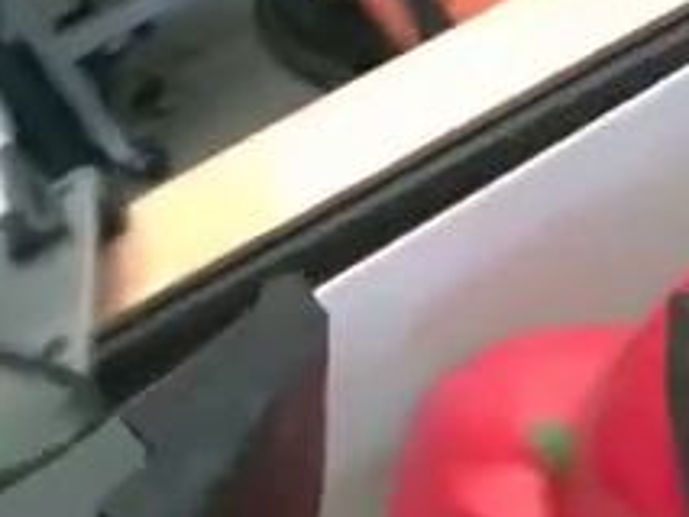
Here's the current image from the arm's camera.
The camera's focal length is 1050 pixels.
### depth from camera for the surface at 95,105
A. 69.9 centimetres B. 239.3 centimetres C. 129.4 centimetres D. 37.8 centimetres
B

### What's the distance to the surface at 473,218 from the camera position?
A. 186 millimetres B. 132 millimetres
A

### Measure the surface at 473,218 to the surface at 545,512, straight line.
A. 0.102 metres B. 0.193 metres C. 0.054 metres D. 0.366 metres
C

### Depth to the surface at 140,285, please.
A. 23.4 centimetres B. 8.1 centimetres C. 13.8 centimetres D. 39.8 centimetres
D

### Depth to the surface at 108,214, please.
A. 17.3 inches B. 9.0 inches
A

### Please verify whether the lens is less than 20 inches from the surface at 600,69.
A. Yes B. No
A

